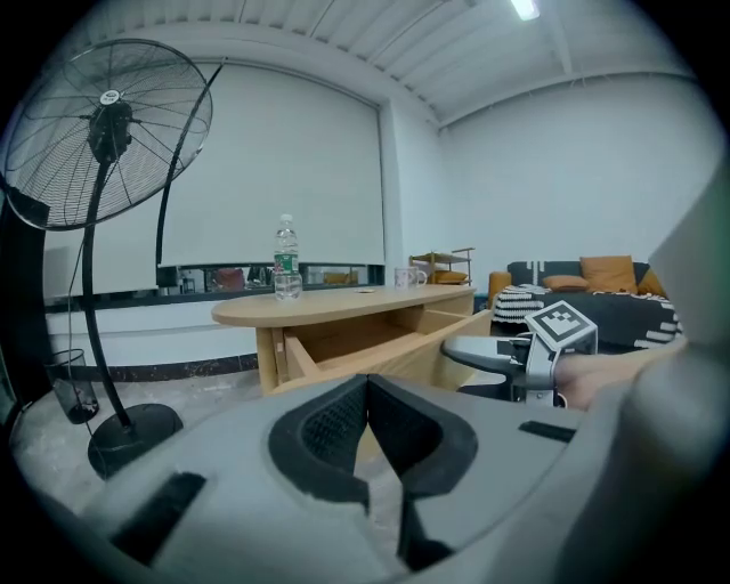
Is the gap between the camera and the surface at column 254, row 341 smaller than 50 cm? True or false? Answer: False
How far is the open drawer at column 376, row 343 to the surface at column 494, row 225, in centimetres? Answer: Approximately 215.8 cm
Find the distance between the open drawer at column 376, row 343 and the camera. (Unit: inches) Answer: Approximately 15.4 in
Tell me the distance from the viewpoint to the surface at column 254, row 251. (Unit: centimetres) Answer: Approximately 101.0 cm
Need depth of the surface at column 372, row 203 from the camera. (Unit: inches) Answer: Approximately 61.0 in
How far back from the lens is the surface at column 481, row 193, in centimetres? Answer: Approximately 172.4 cm
